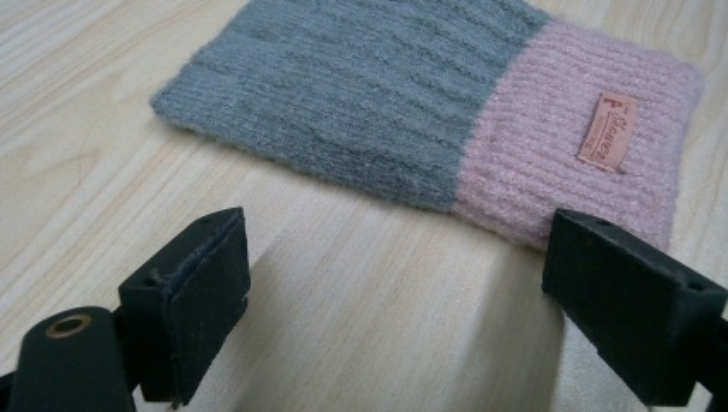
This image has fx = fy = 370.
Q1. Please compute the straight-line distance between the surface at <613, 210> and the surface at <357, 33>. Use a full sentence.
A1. The actual distance between the surface at <613, 210> and the surface at <357, 33> is close to 10.2 cm.

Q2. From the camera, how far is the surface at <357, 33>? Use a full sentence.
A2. The surface at <357, 33> lies at roughly 13.6 cm from the camera.

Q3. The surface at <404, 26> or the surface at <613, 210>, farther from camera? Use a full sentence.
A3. Of the surface at <404, 26> and the surface at <613, 210>, the more remote from the camera is the surface at <404, 26>.

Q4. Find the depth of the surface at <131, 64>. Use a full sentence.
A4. The surface at <131, 64> has a depth from the camera of 14.2 cm.

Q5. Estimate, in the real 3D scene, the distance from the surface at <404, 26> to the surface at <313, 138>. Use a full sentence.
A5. A straight line from the surface at <404, 26> to the surface at <313, 138> would be 5.7 cm long.

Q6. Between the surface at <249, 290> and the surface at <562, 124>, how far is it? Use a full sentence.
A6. Between the surface at <562, 124> and the surface at <249, 290>, the distance is 10.6 cm.

